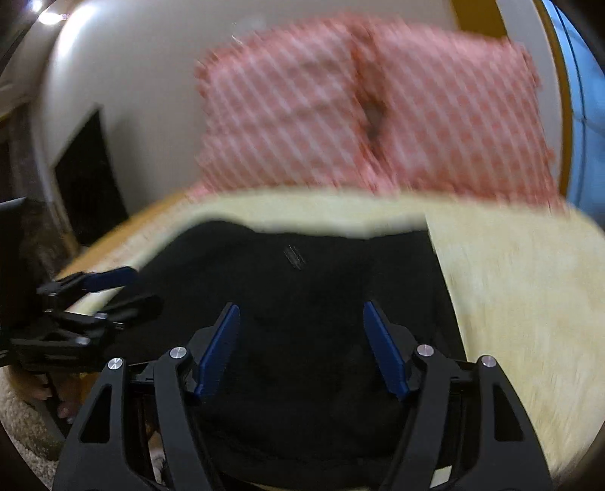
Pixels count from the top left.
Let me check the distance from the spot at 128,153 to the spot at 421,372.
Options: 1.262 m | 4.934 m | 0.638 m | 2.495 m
1.262 m
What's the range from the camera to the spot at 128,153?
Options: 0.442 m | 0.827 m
0.827 m
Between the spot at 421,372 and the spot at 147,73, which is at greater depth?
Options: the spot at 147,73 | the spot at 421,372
the spot at 147,73
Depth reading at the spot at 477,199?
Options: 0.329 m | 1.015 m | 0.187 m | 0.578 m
0.329 m
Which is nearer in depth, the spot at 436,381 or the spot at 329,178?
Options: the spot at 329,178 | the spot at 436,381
the spot at 436,381
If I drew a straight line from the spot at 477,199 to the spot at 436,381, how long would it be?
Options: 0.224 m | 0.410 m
0.410 m
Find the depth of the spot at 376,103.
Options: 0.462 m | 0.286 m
0.462 m
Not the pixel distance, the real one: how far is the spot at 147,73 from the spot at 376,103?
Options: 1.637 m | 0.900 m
0.900 m
